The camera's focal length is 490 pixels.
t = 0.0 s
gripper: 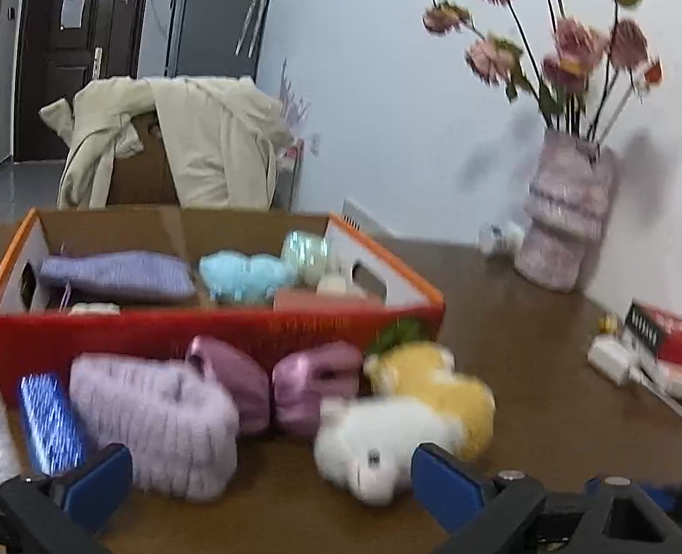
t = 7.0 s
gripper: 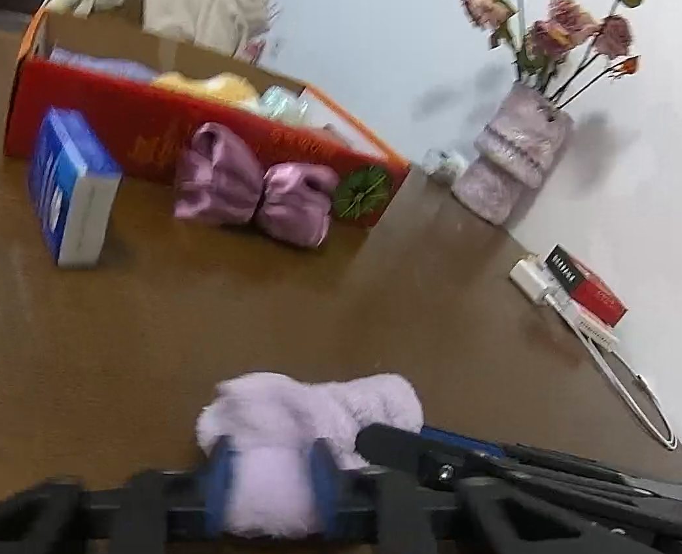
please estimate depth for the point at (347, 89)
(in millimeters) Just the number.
1370

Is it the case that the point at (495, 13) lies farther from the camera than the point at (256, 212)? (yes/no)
yes

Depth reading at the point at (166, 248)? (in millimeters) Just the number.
266

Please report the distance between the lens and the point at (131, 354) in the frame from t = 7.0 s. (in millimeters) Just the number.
191

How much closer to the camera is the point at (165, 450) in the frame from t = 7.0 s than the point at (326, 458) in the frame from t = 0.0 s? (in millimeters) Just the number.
93

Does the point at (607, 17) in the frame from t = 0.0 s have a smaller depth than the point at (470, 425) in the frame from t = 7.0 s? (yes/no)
no

